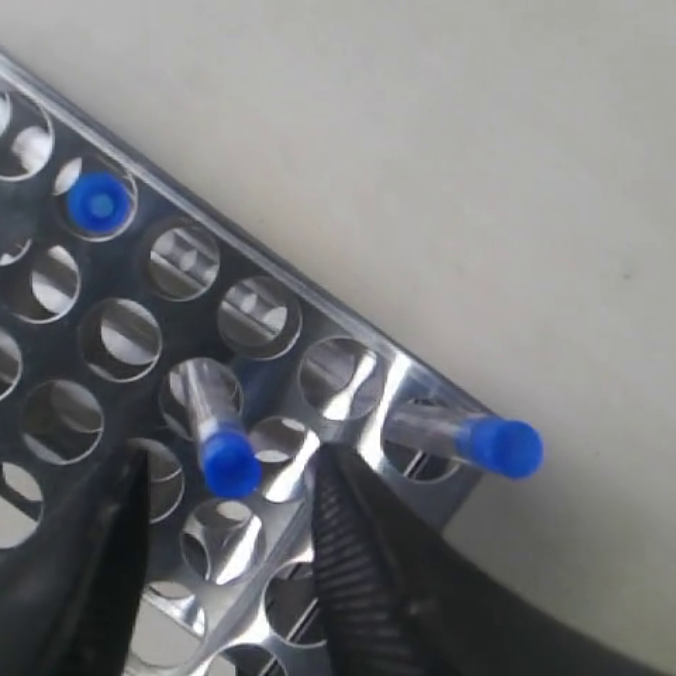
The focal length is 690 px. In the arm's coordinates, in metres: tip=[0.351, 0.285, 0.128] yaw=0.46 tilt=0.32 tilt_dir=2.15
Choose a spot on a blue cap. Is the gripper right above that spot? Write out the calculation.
Blue cap: pixel (231, 468)
Where the gripper would land: (237, 457)
Gap right in the picture: about -0.001 m
Gap up in the picture: about -0.003 m
Picture right, in the arm's axes = (cos(yaw), sin(yaw)) = (cos(0.46), sin(0.46)) = (0.896, 0.444)
Picture up, in the arm's axes = (-sin(yaw), cos(yaw)) = (-0.444, 0.896)
Move = gap right * picture right + gap up * picture up = -0.001 * (0.896, 0.444) + (-0.003) * (-0.444, 0.896) = (0.000, -0.003) m
Target = tip + move = (0.351, 0.285) + (0.000, -0.003) = (0.351, 0.282) m
Distance to move = sqrt(0.000^2 + (-0.003)^2) = 0.003 m
Lined up (within 0.02 m)? 0.003 < 0.02, so yes
